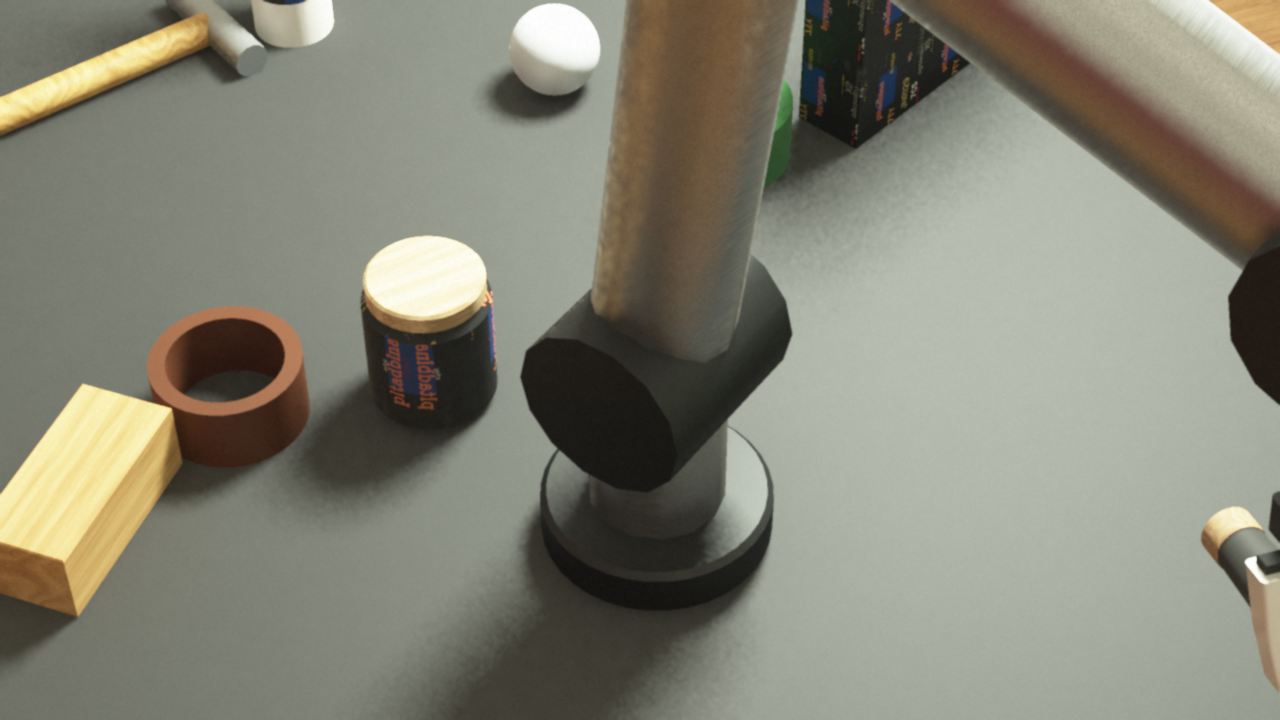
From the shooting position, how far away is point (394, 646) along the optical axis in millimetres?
1425

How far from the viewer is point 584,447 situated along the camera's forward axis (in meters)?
1.380

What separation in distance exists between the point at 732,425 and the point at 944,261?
0.710 feet

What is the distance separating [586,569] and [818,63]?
472 mm

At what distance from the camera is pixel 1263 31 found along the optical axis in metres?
2.830

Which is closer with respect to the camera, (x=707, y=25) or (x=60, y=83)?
(x=707, y=25)

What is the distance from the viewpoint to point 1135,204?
170.3cm

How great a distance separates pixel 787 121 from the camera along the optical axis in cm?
169.8

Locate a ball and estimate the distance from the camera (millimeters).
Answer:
(554, 49), 1743 millimeters

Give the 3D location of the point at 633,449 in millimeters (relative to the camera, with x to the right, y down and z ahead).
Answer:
(-4, 50, 1352)

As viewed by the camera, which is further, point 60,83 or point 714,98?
point 60,83

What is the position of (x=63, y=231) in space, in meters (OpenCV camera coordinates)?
(-0.404, -0.090, 1.685)

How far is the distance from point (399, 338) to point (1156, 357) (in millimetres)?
502

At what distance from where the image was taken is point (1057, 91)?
41.38 inches

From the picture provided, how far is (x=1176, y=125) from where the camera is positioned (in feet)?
3.393

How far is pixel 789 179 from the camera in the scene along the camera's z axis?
1723mm

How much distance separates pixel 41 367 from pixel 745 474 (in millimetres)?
479

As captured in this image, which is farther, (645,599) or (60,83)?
(60,83)
